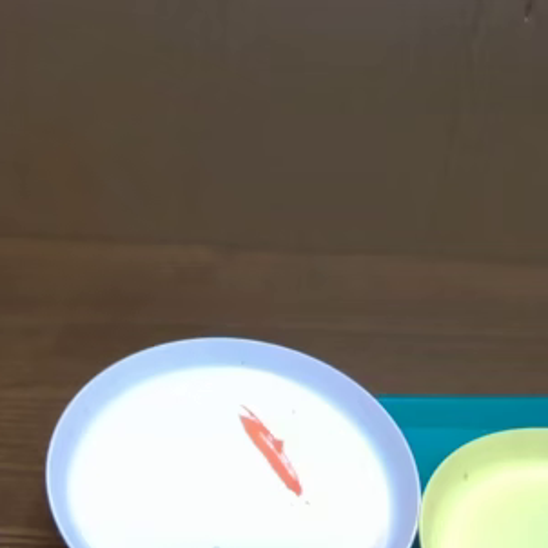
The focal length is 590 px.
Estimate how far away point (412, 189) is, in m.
0.58
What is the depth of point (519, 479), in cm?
32.1
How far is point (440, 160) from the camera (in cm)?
56.8
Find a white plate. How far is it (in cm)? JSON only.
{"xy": [231, 478], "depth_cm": 30.8}
